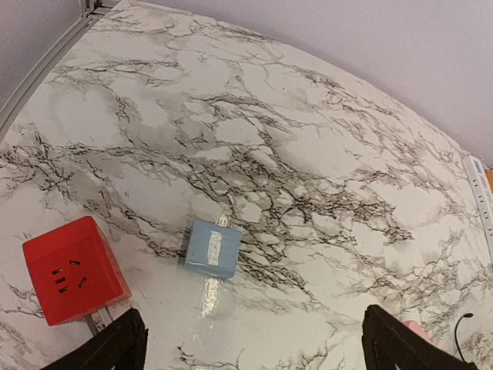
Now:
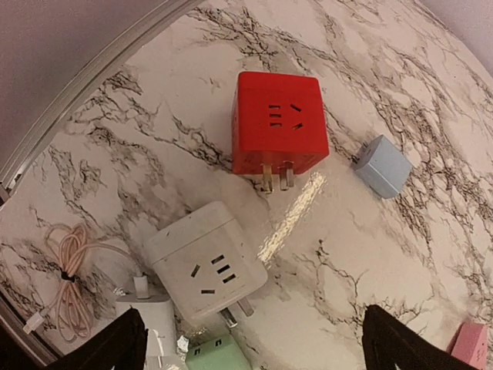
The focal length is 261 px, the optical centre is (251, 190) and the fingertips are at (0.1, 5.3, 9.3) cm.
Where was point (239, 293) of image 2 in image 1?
out of view
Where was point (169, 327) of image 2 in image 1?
out of view
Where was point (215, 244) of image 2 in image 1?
out of view
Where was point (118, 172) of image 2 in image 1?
out of view
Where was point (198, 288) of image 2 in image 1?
out of view
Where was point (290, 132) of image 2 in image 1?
[78, 291]
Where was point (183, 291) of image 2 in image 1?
out of view
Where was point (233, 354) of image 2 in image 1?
out of view
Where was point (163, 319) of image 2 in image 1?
out of view
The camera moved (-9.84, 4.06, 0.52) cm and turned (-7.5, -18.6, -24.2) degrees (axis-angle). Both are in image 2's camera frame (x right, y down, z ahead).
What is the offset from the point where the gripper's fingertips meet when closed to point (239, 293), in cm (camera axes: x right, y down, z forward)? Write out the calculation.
Match in image 1: out of view, so can't triangulate
Depth ≈ 14.0 cm
Right of the camera ≈ -0.7 cm
Down from the camera ≈ 5.8 cm
From the fingertips = (right, down, depth) − fingertips = (-0.7, 5.8, 14.0) − (0.1, 5.3, 9.3) = (-0.8, 0.5, 4.7) cm
Would the fingertips close on that exact spot? no
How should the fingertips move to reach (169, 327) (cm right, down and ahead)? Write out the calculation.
Match in image 1: out of view, so can't triangulate
Depth ≈ 15.9 cm
Right of the camera ≈ -5.8 cm
Down from the camera ≈ 9.6 cm
From the fingertips = (right, down, depth) − fingertips = (-5.8, 9.6, 15.9) − (0.1, 5.3, 9.3) = (-5.9, 4.3, 6.6) cm
Would the fingertips close on that exact spot? no
